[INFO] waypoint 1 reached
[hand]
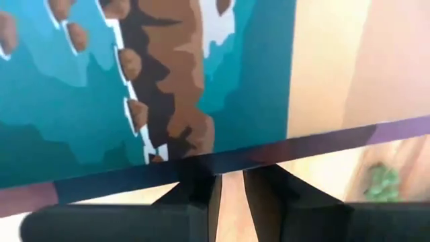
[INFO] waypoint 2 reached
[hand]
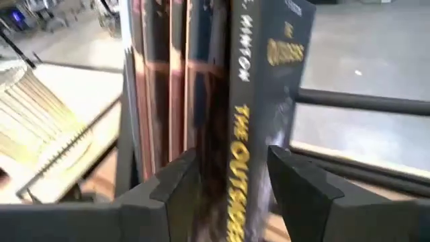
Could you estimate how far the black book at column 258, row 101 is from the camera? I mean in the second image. around 0.099 m
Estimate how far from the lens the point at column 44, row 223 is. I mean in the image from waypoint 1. around 0.034 m
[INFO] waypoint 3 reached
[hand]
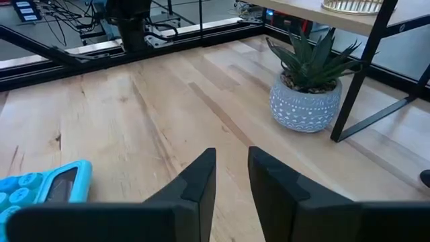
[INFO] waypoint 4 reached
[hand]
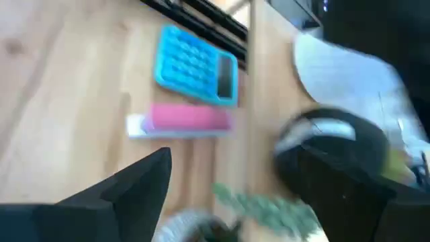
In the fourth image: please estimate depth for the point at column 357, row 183 around 0.068 m
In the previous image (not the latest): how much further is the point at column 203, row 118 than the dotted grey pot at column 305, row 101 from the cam around 0.073 m
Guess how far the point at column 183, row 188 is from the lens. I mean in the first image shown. around 0.065 m
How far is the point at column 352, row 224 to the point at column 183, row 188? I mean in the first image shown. around 0.044 m
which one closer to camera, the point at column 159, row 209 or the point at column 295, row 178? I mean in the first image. the point at column 159, row 209
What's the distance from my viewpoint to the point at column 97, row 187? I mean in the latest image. around 0.064 m
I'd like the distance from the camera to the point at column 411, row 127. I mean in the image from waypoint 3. around 0.309 m
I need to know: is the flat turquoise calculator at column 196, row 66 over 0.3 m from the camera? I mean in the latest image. yes
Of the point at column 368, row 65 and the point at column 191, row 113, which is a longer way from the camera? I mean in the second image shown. the point at column 368, row 65
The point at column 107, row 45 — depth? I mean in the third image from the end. around 2.784 m
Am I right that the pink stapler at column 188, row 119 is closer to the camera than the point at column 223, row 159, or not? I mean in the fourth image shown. yes
